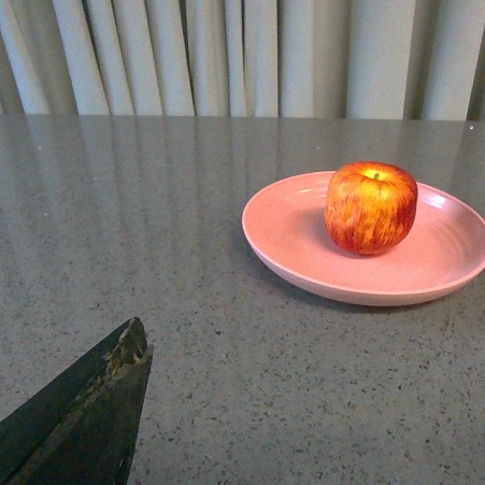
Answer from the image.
The scene depth at the apple is 29.9 cm.
Width-wise, the apple comes in at 6.5 cm.
